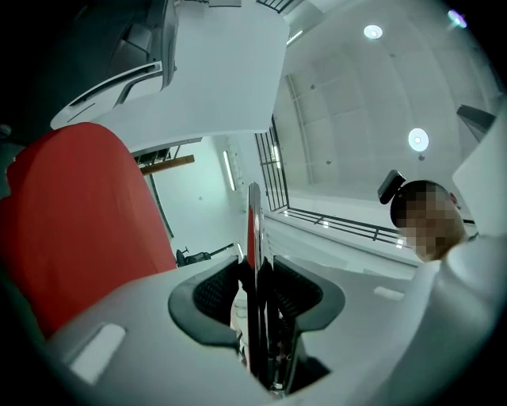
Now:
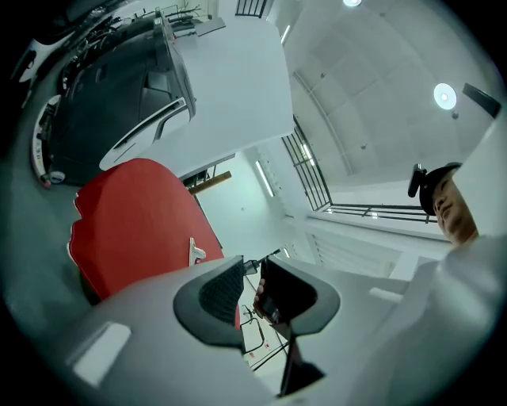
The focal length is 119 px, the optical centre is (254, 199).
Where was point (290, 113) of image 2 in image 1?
[270, 113]
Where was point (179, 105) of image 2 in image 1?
[154, 69]
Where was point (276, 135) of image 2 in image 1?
[251, 130]
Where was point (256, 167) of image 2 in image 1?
[222, 157]
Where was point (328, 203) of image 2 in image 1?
[285, 206]
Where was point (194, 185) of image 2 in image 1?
[151, 164]
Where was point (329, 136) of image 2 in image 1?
[300, 145]
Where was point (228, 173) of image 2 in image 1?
[191, 157]
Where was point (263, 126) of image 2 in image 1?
[239, 117]
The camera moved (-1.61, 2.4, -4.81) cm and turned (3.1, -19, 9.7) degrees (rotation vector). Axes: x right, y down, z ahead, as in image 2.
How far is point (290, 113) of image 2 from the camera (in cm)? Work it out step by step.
Same point in image 1: (270, 113)
Lens distortion: too large to triangulate
Estimated depth: about 128.6 cm
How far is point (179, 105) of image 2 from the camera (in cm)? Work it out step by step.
Same point in image 1: (154, 69)
Lens distortion: too large to triangulate
Estimated depth: about 53.7 cm
